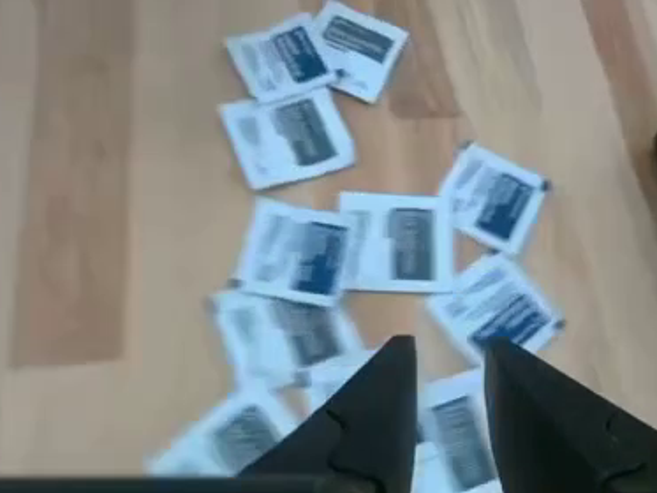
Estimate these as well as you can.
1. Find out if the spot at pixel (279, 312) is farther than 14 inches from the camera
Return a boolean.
False
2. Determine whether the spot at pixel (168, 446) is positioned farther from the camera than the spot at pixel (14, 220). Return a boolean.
False
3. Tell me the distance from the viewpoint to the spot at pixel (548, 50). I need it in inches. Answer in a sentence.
The estimated depth of the spot at pixel (548, 50) from the camera is 12.9 inches.
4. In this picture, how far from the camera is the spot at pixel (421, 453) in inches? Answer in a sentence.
From the lens, the spot at pixel (421, 453) is about 9.3 inches away.
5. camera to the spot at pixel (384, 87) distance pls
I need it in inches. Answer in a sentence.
The depth of the spot at pixel (384, 87) is 12.3 inches.
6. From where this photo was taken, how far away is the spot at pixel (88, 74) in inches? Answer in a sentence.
In this image, the depth of the spot at pixel (88, 74) is roughly 12.0 inches.
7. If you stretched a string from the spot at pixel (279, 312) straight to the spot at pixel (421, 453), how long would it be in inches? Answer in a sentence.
The real-world distance between the spot at pixel (279, 312) and the spot at pixel (421, 453) is approximately 3.4 inches.
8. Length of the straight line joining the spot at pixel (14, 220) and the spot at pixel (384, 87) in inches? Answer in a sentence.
The vector from the spot at pixel (14, 220) to the spot at pixel (384, 87) has a length of 7.5 inches.
